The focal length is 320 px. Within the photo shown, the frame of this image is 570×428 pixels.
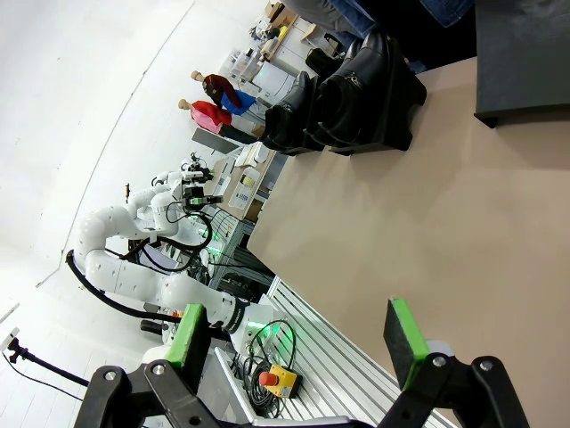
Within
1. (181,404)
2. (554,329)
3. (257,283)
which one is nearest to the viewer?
(181,404)

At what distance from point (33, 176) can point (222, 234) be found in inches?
100.83

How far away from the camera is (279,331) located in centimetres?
100.0

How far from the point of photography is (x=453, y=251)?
1.366 feet

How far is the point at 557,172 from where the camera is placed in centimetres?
29.8

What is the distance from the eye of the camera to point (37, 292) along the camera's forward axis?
8.513ft

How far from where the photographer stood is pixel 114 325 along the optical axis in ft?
9.656

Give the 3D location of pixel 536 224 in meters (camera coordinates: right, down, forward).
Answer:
(0.306, 0.005, 0.309)

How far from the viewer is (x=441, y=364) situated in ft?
0.291

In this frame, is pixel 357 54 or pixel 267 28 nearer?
pixel 357 54

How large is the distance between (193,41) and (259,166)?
2106 millimetres

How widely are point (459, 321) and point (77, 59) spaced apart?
4.000 m

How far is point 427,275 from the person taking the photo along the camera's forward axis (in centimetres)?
44.0

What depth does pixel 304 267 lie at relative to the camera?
0.778 meters

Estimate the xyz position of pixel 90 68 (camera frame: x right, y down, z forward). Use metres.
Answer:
(-2.169, -1.688, 2.839)

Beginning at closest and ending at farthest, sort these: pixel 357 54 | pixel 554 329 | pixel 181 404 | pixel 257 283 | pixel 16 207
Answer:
pixel 181 404 → pixel 554 329 → pixel 357 54 → pixel 257 283 → pixel 16 207

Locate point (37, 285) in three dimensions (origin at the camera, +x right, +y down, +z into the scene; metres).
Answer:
(-2.651, 0.699, 2.676)

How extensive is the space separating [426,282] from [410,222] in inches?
4.77

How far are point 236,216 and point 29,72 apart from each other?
313.8 centimetres

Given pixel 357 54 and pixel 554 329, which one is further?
pixel 357 54

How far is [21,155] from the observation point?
2742mm

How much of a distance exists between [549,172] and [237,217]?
187.8 cm

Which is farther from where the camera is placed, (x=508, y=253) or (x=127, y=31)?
(x=127, y=31)
